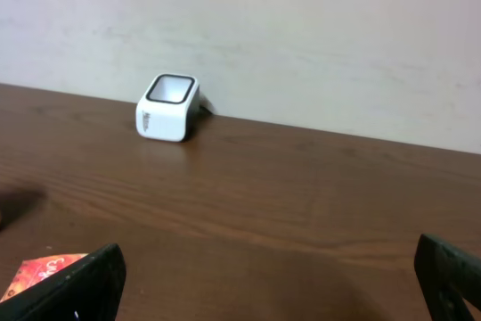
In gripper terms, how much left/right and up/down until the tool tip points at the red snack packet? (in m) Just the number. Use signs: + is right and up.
(-0.188, -0.110)
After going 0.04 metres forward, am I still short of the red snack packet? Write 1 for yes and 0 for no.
1
